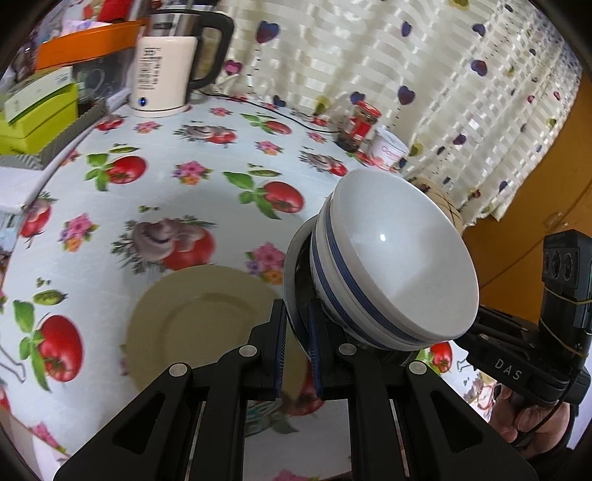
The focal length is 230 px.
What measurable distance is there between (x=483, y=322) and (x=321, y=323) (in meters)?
0.179

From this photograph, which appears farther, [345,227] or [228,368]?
[345,227]

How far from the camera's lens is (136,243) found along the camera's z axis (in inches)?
8.04

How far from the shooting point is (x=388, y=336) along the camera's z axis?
9.6 cm

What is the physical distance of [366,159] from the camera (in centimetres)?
56.5

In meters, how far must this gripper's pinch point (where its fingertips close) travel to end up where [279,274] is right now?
0.125

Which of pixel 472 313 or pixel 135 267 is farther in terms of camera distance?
pixel 135 267

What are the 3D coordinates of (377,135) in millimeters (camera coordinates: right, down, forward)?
(219, -296, 517)

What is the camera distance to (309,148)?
0.467m

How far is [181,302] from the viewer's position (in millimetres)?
173

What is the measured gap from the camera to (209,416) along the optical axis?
0.149ft

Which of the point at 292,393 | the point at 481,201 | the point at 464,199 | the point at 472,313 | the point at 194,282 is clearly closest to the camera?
the point at 472,313

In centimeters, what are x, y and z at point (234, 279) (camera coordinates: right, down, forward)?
(-5.5, 2.8, 20.1)

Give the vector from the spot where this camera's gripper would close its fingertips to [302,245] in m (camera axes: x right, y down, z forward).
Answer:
(0.005, -0.037, 0.011)

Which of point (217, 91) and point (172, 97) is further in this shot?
point (217, 91)

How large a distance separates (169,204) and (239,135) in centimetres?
22.2

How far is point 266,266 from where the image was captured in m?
0.254

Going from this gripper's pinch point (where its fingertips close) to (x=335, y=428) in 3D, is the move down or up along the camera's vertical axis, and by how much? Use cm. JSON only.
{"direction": "down", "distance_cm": 14.5}

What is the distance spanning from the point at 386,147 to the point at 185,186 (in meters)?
0.489

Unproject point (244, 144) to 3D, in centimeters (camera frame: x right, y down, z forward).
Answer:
(-9.2, -19.1, 38.0)

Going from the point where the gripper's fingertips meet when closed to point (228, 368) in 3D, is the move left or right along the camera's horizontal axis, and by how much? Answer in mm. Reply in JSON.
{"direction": "left", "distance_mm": 22}

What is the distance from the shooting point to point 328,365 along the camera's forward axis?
0.072 metres

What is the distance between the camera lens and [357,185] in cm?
12.7

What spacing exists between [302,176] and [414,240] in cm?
27.4

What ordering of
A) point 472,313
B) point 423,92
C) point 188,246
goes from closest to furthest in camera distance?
1. point 472,313
2. point 188,246
3. point 423,92

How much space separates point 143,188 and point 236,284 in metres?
0.190

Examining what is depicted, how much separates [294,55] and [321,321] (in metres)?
0.582
